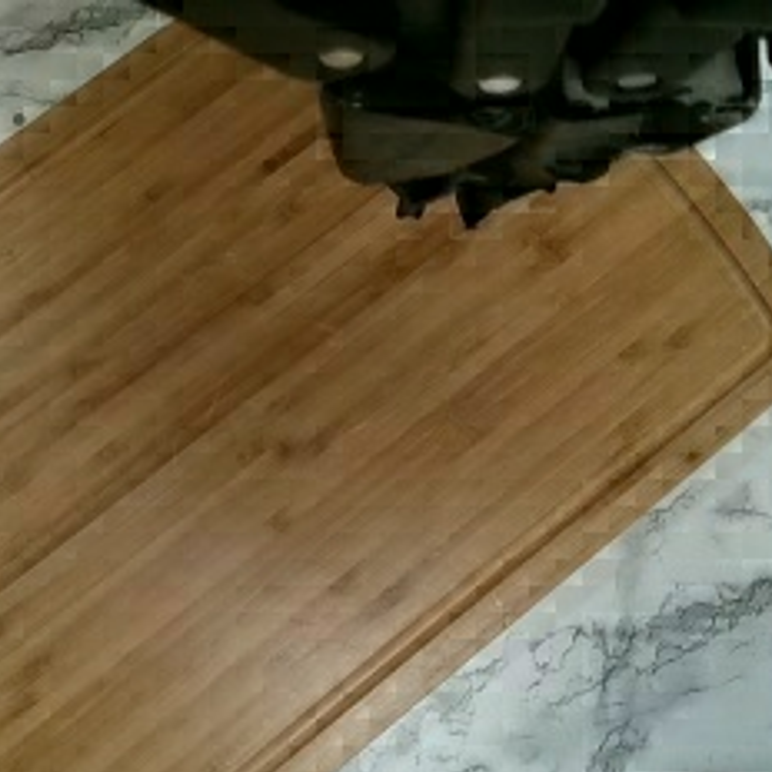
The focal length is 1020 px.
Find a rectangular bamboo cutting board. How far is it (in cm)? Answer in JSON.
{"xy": [244, 450], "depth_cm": 42.3}
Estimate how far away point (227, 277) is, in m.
0.439
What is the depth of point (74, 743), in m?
0.407
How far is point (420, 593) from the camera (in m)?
0.412
